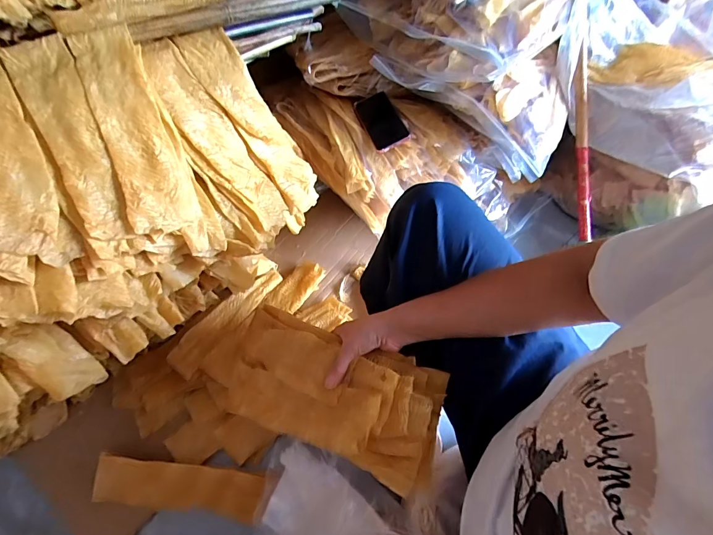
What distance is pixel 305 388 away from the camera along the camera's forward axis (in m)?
0.499

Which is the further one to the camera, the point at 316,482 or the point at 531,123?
the point at 531,123

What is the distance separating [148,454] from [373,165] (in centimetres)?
73.2

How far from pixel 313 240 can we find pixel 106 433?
57.0 centimetres

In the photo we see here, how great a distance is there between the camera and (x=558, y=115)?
77.0 centimetres

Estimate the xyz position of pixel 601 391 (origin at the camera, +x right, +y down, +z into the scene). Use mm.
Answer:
(149, 75, 230)

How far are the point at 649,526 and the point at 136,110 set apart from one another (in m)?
0.653

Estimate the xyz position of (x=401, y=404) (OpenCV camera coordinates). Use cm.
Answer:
(5.3, 16.2, 44.6)

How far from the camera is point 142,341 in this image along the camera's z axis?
541 mm

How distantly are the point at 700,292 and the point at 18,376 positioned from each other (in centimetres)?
69.7

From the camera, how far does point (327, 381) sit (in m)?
0.495

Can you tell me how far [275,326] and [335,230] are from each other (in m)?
0.392

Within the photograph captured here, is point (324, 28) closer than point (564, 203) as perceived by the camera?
Yes

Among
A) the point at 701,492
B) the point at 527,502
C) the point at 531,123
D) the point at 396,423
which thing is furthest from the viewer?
the point at 531,123

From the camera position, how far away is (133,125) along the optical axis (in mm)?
520

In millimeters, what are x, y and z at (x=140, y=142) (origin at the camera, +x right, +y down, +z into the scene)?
(-294, -170, 515)

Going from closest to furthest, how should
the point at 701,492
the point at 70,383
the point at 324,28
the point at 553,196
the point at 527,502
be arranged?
the point at 701,492, the point at 527,502, the point at 70,383, the point at 324,28, the point at 553,196

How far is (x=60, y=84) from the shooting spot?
508mm

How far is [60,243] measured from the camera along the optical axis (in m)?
0.433

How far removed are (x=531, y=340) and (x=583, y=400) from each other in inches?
7.93

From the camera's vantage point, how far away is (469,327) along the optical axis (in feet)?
1.388

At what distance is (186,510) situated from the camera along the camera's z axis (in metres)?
0.643
